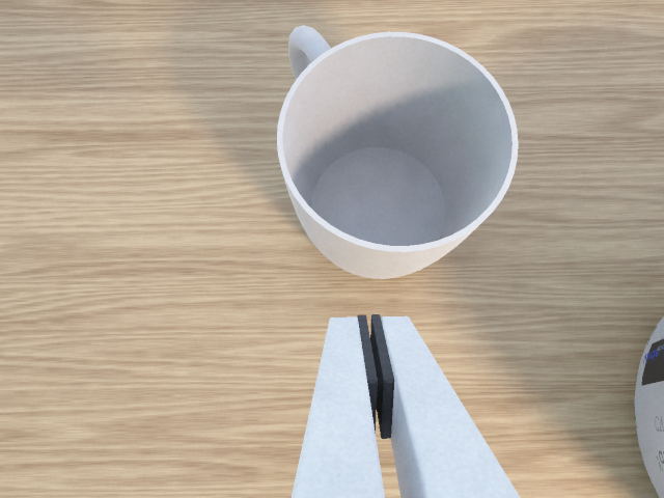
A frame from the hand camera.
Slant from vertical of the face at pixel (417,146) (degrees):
9°
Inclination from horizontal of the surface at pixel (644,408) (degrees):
75°
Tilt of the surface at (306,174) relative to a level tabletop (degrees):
83°
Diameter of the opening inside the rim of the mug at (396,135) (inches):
3.3 inches
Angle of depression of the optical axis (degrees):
76°
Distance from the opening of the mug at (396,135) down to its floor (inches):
3.3 inches
